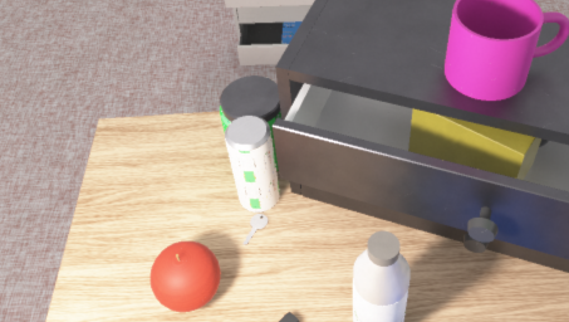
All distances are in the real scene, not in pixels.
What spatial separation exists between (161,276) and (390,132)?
0.979ft

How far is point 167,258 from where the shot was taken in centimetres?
68.5

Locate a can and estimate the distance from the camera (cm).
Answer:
(253,162), 71.1 cm

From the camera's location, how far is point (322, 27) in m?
0.667

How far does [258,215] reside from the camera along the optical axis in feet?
2.588

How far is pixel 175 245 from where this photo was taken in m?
0.698

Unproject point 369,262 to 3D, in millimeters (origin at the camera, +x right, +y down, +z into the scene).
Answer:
(80, 94, 578)

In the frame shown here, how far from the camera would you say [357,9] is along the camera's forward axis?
0.682 meters

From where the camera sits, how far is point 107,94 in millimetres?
1960

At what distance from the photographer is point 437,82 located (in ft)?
1.970

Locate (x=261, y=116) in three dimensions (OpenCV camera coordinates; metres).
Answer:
(-0.027, -0.055, 0.740)

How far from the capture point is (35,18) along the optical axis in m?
2.240

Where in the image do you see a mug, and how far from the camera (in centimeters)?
(490, 58), 53.9 centimeters

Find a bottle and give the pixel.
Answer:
(379, 289)
